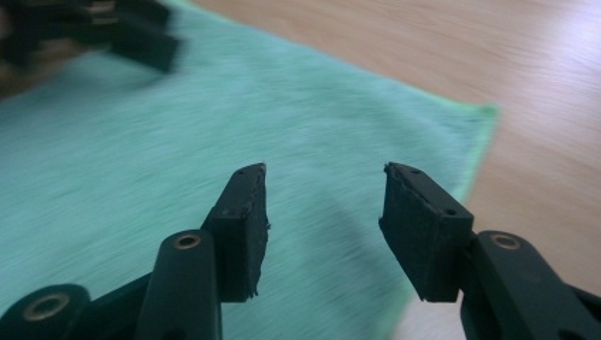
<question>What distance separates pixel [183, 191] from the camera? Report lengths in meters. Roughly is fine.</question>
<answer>Roughly 0.15 meters.</answer>
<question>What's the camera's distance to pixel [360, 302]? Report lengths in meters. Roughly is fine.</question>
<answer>Roughly 0.12 meters.</answer>
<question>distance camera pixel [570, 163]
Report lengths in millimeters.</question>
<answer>Roughly 144 millimeters.</answer>
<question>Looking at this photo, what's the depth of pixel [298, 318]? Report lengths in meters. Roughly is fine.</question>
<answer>Roughly 0.11 meters.</answer>
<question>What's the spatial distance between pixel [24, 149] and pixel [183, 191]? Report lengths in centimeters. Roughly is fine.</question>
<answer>Roughly 10 centimeters.</answer>
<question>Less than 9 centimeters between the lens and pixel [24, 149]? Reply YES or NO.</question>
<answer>NO.</answer>
